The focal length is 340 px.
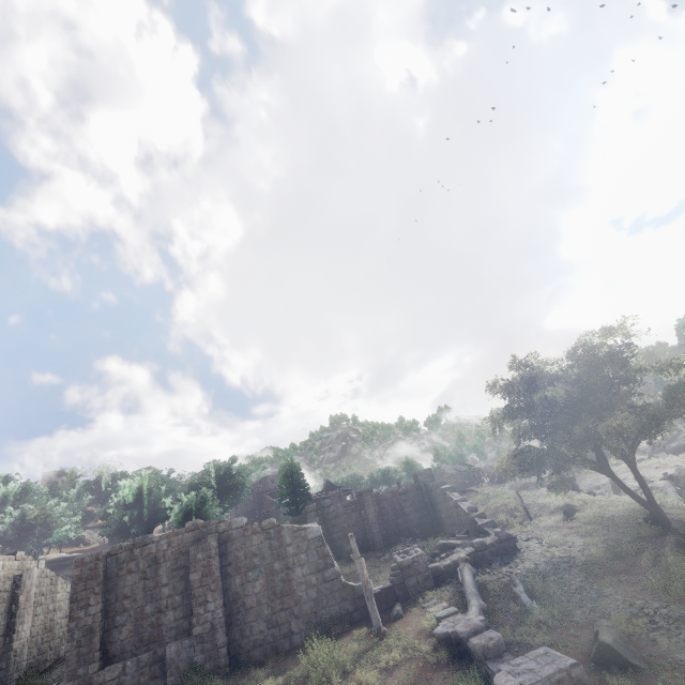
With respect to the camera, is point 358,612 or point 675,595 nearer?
point 675,595

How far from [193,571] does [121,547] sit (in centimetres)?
375

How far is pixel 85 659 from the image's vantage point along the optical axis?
45.9 ft

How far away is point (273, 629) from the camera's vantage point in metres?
15.0

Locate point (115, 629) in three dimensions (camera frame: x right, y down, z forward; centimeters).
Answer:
(-979, 1237, 1474)

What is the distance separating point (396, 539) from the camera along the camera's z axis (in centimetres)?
2508

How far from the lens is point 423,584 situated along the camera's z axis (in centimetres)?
1575

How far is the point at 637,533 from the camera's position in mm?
15273

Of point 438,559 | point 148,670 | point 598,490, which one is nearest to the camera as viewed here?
point 148,670

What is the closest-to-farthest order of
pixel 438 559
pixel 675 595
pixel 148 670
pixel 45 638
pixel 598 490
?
1. pixel 675 595
2. pixel 148 670
3. pixel 438 559
4. pixel 45 638
5. pixel 598 490

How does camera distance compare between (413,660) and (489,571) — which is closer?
(413,660)

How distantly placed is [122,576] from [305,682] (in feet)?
31.3

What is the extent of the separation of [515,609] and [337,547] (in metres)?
15.2

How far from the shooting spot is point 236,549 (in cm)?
1639

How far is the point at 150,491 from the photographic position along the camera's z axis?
5181 centimetres

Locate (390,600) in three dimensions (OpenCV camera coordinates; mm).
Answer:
(2174, 11798, 15633)

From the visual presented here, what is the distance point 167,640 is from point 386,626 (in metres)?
9.38

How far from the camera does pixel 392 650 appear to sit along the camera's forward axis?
39.6 ft

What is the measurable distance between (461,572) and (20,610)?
900 inches

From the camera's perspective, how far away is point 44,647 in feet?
65.2

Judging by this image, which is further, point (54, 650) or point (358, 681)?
point (54, 650)

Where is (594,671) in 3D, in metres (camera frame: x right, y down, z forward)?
(6.35, 8.29, 8.62)

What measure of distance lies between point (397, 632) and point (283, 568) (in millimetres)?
5763
